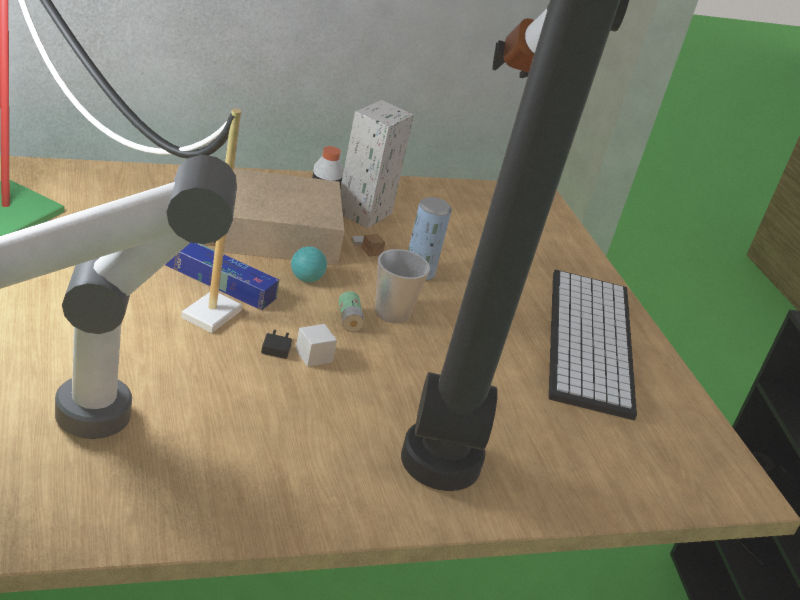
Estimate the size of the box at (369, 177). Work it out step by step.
Physical span ≈ 21.4 cm
Edge pixels: (359, 224), (386, 103)
Span in the image = √((386 − 359)² + (224 − 103)²) = 124 px
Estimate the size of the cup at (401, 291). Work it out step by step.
Physical span ≈ 11.5 cm
Edge pixels: (399, 323), (405, 250)
Span in the image = √((405 − 399)² + (323 − 250)²) = 73 px
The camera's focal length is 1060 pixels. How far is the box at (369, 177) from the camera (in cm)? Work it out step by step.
Distance from the camera = focal length × physical span ÷ span in the image = 1060 × 21.4 ÷ 124 = 182.9 cm
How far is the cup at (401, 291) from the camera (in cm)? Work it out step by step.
Distance from the camera = focal length × physical span ÷ span in the image = 1060 × 11.5 ÷ 73 = 167.0 cm
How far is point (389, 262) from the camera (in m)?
1.64
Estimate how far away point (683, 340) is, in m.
3.57
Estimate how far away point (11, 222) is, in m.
1.63
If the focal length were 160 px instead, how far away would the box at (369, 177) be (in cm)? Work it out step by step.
Distance from the camera = focal length × physical span ÷ span in the image = 160 × 21.4 ÷ 124 = 27.6 cm
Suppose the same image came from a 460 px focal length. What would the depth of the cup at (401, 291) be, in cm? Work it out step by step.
Distance from the camera = focal length × physical span ÷ span in the image = 460 × 11.5 ÷ 73 = 72.5 cm
